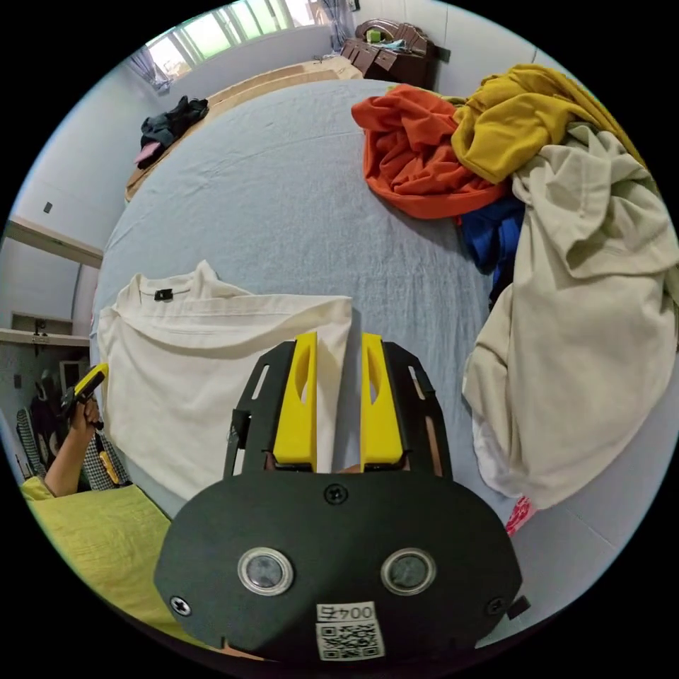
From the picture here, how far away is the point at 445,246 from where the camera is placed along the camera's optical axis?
10.59 inches

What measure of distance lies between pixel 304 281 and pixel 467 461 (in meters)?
0.395

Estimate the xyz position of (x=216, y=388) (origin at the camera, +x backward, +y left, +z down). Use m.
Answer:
(-0.290, 0.208, 0.072)

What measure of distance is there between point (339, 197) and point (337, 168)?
0.084 m

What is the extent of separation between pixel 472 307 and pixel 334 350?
0.220 metres

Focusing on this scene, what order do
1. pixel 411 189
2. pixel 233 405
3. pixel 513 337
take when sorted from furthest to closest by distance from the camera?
pixel 233 405, pixel 411 189, pixel 513 337

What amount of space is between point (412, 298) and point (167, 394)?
1.604ft

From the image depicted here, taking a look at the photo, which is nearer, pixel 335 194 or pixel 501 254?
pixel 501 254

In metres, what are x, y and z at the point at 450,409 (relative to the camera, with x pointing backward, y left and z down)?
(-0.262, -0.164, 0.095)

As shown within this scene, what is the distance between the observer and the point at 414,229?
0.902ft

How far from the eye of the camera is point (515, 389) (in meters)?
0.161

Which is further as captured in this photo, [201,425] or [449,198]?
[201,425]

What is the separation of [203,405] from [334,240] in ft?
1.176

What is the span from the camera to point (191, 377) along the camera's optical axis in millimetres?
299

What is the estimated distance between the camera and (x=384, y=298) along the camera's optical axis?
0.907ft

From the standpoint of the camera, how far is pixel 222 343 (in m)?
0.292

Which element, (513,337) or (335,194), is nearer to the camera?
(513,337)

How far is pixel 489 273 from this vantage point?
258 mm

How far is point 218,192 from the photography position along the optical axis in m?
0.320

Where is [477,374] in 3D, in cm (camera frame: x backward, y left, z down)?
(-20.5, -16.6, 3.5)

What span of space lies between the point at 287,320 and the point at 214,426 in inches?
9.06

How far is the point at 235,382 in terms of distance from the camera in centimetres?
28.5

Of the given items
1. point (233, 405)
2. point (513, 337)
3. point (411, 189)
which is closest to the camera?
point (513, 337)
